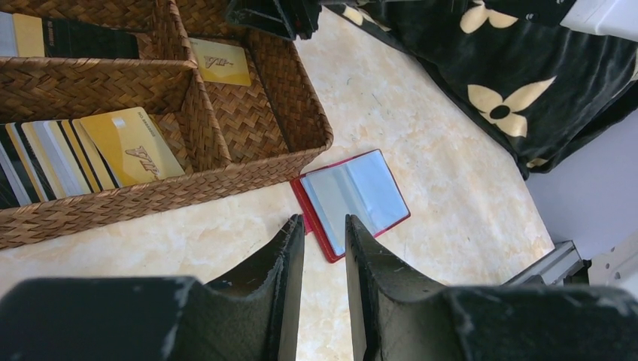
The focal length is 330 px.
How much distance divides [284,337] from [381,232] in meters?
0.328

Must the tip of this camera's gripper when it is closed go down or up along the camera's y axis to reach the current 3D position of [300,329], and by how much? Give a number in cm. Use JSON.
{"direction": "down", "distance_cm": 12.3}

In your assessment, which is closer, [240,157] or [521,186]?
[240,157]

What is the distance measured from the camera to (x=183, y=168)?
298mm

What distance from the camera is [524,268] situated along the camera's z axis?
569 millimetres

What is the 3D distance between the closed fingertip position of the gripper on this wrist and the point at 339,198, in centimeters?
23.1

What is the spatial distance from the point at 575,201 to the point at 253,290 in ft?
2.765

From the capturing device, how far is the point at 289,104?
0.354m

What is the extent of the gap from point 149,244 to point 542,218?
813 millimetres

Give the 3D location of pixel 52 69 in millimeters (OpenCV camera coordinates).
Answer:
(-175, -71, 206)

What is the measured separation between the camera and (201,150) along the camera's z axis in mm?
272

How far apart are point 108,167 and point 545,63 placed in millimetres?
642

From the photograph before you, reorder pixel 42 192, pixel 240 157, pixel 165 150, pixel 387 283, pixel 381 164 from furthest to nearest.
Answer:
pixel 381 164 → pixel 240 157 → pixel 165 150 → pixel 42 192 → pixel 387 283

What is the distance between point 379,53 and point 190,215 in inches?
16.80

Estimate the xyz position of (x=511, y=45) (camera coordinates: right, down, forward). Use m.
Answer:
(0.312, -0.224, 0.534)

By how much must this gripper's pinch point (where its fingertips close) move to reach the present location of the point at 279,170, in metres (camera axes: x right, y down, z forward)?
(-0.041, -0.029, 0.152)

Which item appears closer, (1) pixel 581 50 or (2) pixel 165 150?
(2) pixel 165 150

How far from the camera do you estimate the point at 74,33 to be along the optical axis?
0.284m

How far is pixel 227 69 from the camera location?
367 mm

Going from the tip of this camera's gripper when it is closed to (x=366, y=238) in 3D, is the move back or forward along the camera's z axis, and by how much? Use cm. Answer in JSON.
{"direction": "back", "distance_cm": 3.6}

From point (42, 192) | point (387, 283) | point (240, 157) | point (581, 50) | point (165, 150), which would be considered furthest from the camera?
point (581, 50)

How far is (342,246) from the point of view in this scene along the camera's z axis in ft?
1.181

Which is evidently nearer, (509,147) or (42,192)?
(42,192)

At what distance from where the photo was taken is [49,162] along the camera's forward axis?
0.232 m

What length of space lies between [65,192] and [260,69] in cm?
23.9

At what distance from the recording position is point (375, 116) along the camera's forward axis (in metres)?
0.492

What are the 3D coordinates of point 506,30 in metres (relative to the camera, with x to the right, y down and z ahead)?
(0.297, -0.245, 0.523)
